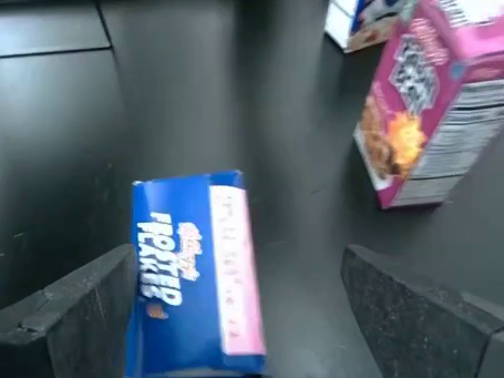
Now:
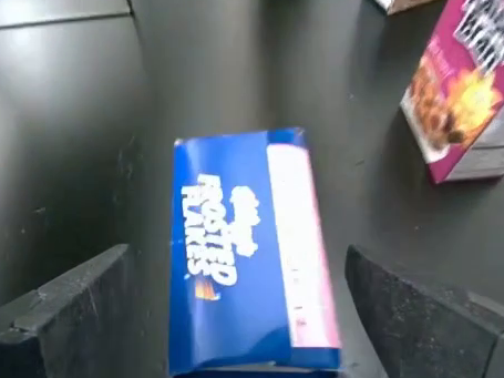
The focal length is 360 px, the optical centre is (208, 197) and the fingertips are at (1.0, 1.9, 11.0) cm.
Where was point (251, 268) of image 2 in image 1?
[193, 291]
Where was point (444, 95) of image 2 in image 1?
[385, 132]
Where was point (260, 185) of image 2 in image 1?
[203, 222]
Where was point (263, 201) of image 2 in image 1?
[205, 235]
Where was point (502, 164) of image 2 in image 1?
[437, 193]
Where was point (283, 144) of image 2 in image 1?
[223, 186]
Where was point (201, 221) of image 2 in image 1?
[153, 252]
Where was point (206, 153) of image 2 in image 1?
[160, 193]
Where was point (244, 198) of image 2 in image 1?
[189, 233]
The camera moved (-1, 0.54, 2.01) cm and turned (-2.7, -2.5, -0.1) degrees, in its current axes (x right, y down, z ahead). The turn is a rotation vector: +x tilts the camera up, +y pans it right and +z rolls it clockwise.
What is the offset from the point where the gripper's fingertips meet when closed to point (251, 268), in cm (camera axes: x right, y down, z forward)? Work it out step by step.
Same point in image 1: (193, 291)
Lens distortion: small
With the camera's turn undone = (193, 291) rotated by (2.7, 2.5, 0.1) degrees = (209, 273)
Parallax in x = 209 − 251 = -42 px
Pixels from centre = 209 − 208 = 1 px
Depth = (focal length × move right − pixels from centre × move ahead) ÷ parallax = (360 × (-1) − 1 × 2.01) ÷ (-42) = (-360 − 2.01) ÷ (-42) = -362.01 ÷ (-42) = 8.6 cm
Right of the camera = (x − centre x) × depth ÷ focal length = (251 − 208) × 8.6 ÷ 360 = 1.0 cm
Down from the camera = (y − centre y) × depth ÷ focal length = (268 − 197) × 8.6 ÷ 360 = 1.7 cm
From the fingertips = (right, down, depth) − fingertips = (1.0, 1.7, 8.6) − (1.0, 1.9, 11.0) = (0.0, -0.2, -2.4) cm
Between the fingers? yes
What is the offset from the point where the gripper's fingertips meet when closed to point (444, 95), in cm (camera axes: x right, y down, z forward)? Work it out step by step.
Same point in image 1: (385, 132)
Lens distortion: small
With the camera's turn undone = (385, 132) rotated by (2.7, 2.5, 0.1) degrees = (407, 113)
Parallax in x = 407 − 444 = -37 px
Pixels from centre = 407 − 208 = 199 px
Depth = (focal length × move right − pixels from centre × move ahead) ÷ parallax = (360 × (-1) − 199 × 2.01) ÷ (-37) = (-360 − 399.99) ÷ (-37) = -759.99 ÷ (-37) = 20.5 cm
Right of the camera ≈ 13.7 cm
Down from the camera ≈ -5.8 cm
From the fingertips = (right, down, depth) − fingertips = (13.7, -5.8, 20.5) − (1.0, 1.9, 11.0) = (12.7, -7.7, 9.5) cm
Between the fingers? no
